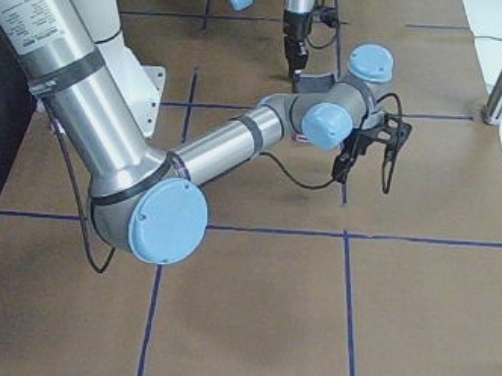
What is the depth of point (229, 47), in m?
1.63
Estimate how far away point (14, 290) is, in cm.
115.3
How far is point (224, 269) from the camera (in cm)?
118.3
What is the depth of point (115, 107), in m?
0.67
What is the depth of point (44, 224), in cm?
125.3
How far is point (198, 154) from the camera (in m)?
0.92
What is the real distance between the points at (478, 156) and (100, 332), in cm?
98.7
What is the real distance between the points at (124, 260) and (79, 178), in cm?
26.9
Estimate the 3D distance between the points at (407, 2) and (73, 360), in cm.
147.8
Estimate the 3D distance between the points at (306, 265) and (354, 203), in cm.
21.1
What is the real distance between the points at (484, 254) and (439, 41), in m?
0.76
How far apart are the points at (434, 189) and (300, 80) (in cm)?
47.4
